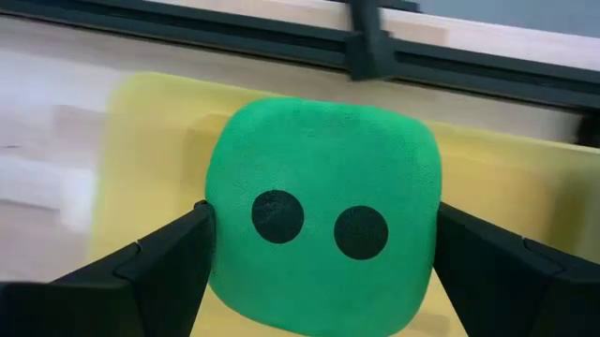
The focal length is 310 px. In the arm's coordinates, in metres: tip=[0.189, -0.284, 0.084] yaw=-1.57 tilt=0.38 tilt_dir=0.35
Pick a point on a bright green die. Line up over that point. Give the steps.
Bright green die: pixel (323, 176)
Where the gripper would land: (328, 219)
Error right in the picture ≈ 0.000 m
Error up in the picture ≈ 0.016 m
Picture right, in the arm's axes = (cos(yaw), sin(yaw)) = (cos(-1.57), sin(-1.57)) = (0.001, -1.000)
Picture up, in the arm's axes = (-sin(yaw), cos(yaw)) = (1.000, 0.001)
Move = error right × picture right + error up × picture up = 0.000 × (0.001, -1.000) + 0.016 × (1.000, 0.001) = (0.016, 0.000) m
New position = tip + move = (0.189, -0.284) + (0.016, 0.000) = (0.205, -0.284) m
Length of the move = √(0.016² + 0.000²) = 0.016 m
Already lined up (within 0.02 m)? 0.016 < 0.02, so yes
